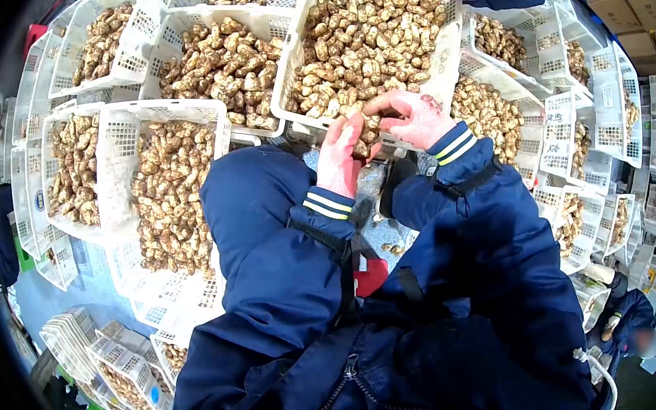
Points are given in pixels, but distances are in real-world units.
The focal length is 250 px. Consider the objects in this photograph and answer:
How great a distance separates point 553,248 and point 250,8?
85.4cm

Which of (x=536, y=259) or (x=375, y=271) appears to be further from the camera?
(x=375, y=271)

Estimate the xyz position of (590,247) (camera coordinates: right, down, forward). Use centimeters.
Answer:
(121.7, 23.0, 66.5)

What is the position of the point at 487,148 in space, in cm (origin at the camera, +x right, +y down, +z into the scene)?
(20.4, -7.3, 26.9)

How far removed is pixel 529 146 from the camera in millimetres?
714

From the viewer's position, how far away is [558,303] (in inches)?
6.71

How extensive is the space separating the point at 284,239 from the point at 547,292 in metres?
0.32

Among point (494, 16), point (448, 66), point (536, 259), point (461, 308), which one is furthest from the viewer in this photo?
point (494, 16)

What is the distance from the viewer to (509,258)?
26.9 cm

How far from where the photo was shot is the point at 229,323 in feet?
0.87

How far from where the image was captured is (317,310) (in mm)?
291

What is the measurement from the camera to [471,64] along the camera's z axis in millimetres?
622

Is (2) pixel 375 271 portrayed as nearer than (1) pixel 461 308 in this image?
No

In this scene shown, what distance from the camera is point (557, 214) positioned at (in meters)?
0.56

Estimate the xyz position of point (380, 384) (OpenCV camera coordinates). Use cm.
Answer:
(3.5, 14.0, 15.4)

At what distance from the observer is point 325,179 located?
340mm

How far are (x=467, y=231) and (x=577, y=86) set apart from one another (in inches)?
30.64

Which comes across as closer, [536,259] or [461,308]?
[536,259]

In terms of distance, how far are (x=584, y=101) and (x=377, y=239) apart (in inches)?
37.65

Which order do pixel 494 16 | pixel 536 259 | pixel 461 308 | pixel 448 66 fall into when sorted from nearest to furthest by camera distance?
pixel 536 259, pixel 461 308, pixel 448 66, pixel 494 16

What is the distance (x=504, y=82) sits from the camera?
625 millimetres

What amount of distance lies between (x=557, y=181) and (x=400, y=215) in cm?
75.6

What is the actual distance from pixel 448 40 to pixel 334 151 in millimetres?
417
